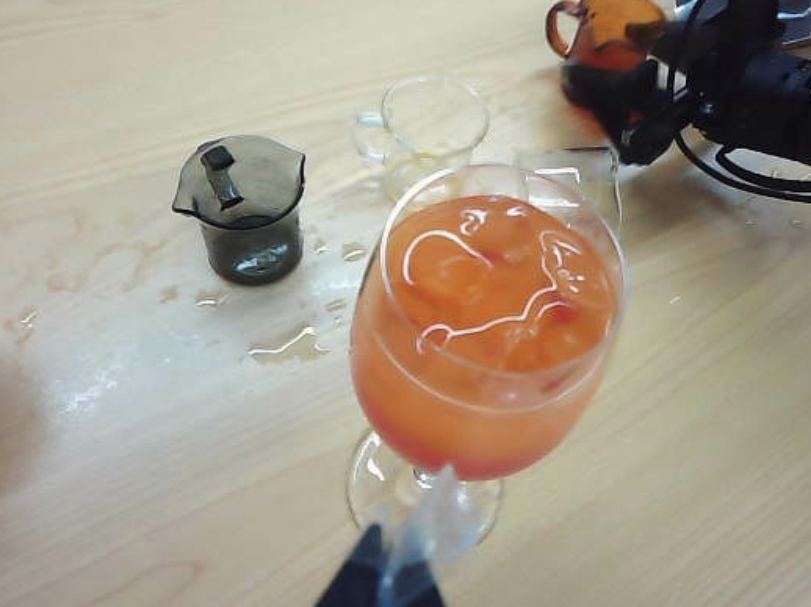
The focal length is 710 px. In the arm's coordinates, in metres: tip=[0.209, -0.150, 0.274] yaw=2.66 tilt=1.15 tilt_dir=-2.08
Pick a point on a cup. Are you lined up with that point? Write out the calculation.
Cup: at (429, 125)
Spot straight below the gripper: below the picture
Offset right in the picture ≈ 0.003 m
Offset up in the picture ≈ 0.334 m
Picture right, in the arm's axes = (cos(yaw), sin(yaw)) = (cos(2.66), sin(2.66)) = (-0.886, 0.463)
Picture up, in the arm's axes = (-sin(yaw), cos(yaw)) = (-0.463, -0.886)
Move = offset right × picture right + offset up × picture up = 0.003 × (-0.886, 0.463) + 0.334 × (-0.463, -0.886) = (-0.157, -0.295) m
New position = tip + move = (0.209, -0.150) + (-0.157, -0.295) = (0.052, -0.445) m
Distance to move = √((-0.157)² + (-0.295)²) = 0.334 m
Lined up (within 0.02 m)? 0.334 ≥ 0.02, so no
